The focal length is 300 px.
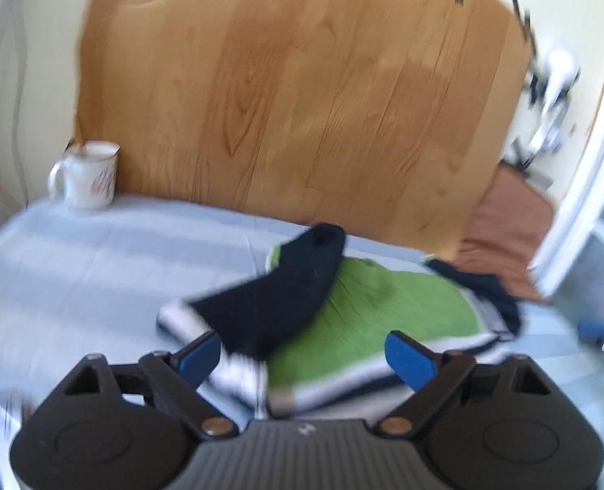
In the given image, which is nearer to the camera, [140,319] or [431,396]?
[431,396]

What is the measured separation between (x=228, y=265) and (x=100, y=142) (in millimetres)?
299

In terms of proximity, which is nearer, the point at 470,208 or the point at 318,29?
the point at 318,29

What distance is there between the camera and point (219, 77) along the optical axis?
36.8 centimetres

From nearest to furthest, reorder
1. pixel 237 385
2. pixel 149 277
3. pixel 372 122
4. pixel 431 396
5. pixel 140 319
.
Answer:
pixel 431 396 < pixel 237 385 < pixel 140 319 < pixel 149 277 < pixel 372 122

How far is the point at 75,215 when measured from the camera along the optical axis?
353mm

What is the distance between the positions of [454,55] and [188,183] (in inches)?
19.22

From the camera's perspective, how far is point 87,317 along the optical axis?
226 mm

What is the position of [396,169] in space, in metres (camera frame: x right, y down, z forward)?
(0.160, -0.132, 0.492)

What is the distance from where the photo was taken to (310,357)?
0.261 metres

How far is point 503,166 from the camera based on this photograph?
0.516 metres

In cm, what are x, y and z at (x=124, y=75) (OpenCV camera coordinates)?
(-25.6, -25.0, 33.3)

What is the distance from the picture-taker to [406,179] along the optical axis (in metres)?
0.505

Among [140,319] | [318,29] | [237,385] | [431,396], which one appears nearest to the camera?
[431,396]

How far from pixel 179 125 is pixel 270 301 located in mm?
298

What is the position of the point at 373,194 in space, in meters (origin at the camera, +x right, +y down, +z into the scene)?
(0.124, -0.088, 0.513)

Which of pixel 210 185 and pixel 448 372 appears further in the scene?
pixel 210 185

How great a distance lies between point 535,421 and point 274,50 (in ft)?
1.489

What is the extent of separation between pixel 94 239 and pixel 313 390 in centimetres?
31.9

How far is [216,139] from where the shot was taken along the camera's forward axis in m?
0.416

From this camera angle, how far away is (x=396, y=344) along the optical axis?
0.421ft

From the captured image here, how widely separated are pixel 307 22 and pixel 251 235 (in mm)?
328

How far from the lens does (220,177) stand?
0.453 metres
